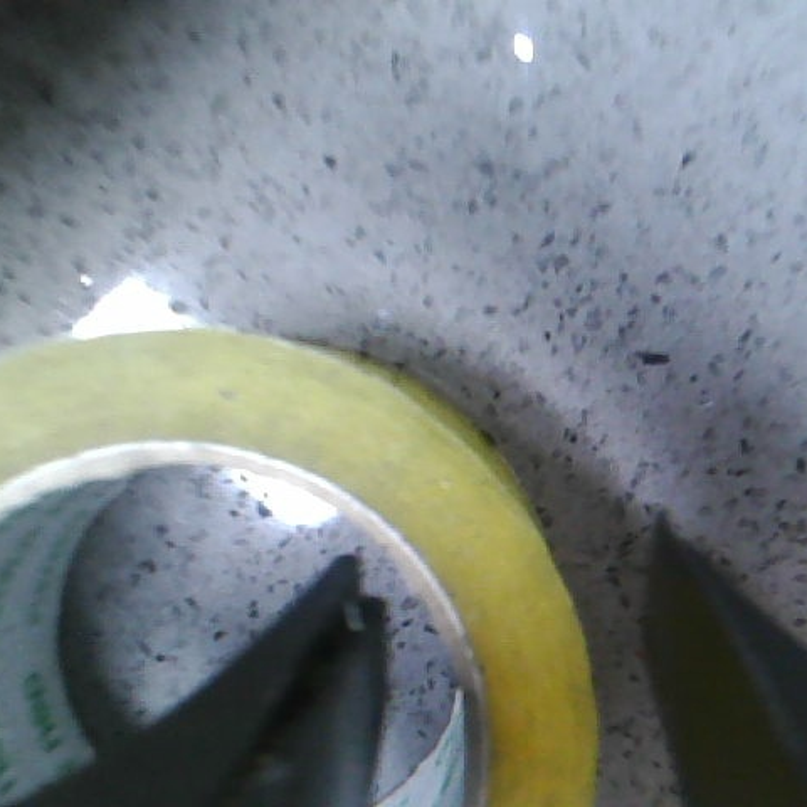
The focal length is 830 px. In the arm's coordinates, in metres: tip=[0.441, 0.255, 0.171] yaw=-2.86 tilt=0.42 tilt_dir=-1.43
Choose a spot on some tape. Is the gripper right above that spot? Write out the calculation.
Tape: pixel (335, 416)
Going straight down, the gripper lands at: (517, 611)
Error right in the image ~ -0.023 m
Error up in the image ~ 0.028 m
Image right, in the arm's axes = (cos(yaw), sin(yaw)) = (cos(-2.86), sin(-2.86)) = (-0.961, -0.278)
Image up, in the arm's axes = (-sin(yaw), cos(yaw)) = (0.278, -0.961)
Move = error right * image right + error up * image up = -0.023 * (-0.961, -0.278) + 0.028 * (0.278, -0.961) = (0.030, -0.021) m
New position = tip + move = (0.441, 0.255) + (0.030, -0.021) = (0.471, 0.234) m
Distance to move = sqrt(0.030**2 + (-0.021)**2) = 0.037 m
Lined up (within 0.02 m)? 0.037 >= 0.02, so no
